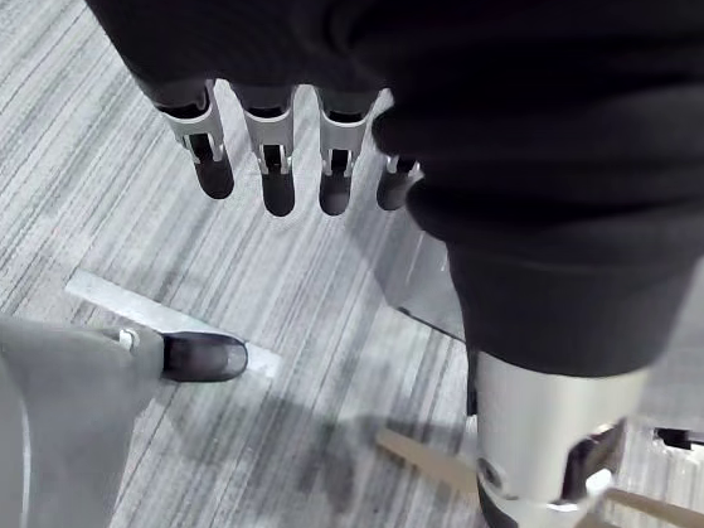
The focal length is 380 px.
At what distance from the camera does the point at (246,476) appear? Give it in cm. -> 52.4 centimeters from the camera.
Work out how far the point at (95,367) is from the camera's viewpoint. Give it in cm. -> The point at (95,367) sits about 20.0 centimeters away.
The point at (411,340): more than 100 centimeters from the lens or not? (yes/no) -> no
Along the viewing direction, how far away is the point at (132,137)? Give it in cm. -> Approximately 59.0 centimeters.
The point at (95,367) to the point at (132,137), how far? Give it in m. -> ~0.505 meters
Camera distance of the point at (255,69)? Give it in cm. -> About 6.7 centimeters.
